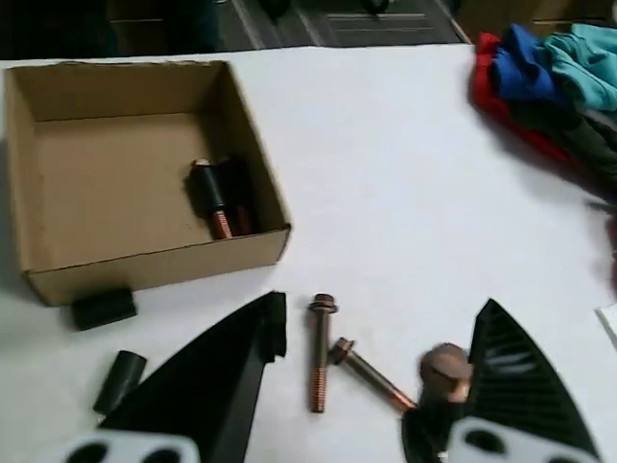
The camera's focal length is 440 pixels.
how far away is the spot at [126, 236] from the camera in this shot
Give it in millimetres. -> 301 mm.
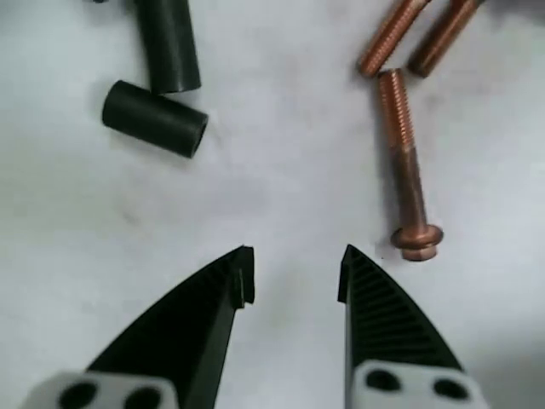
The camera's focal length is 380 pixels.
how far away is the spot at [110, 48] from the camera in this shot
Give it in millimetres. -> 148 mm.
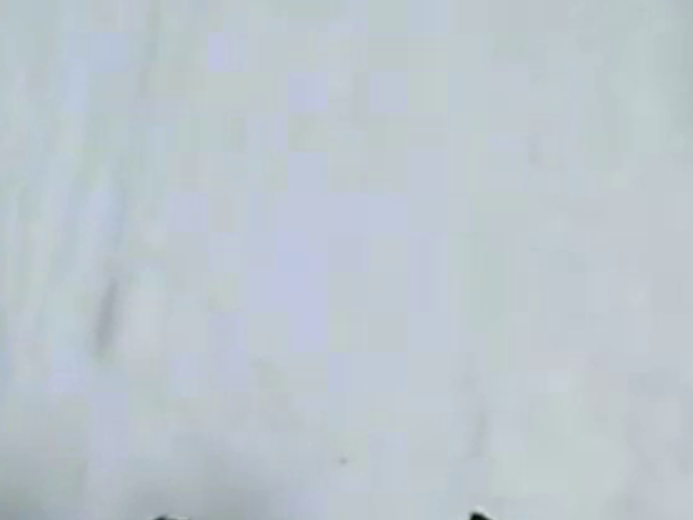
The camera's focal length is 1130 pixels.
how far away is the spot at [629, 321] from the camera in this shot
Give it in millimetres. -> 185 mm.
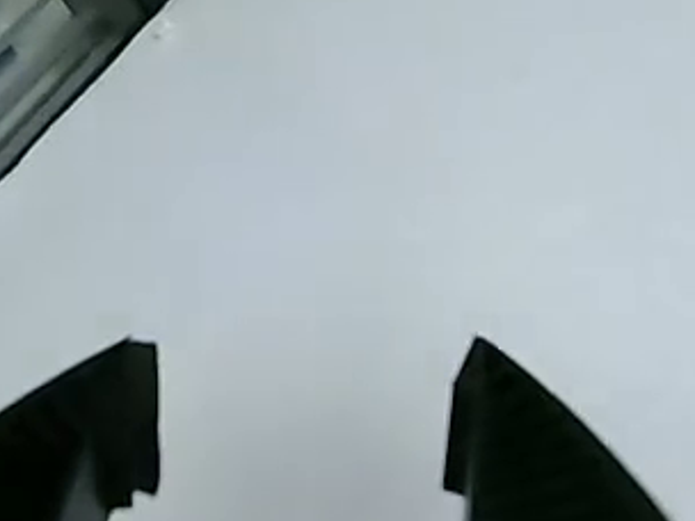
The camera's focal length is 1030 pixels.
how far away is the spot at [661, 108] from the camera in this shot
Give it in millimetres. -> 324 mm.
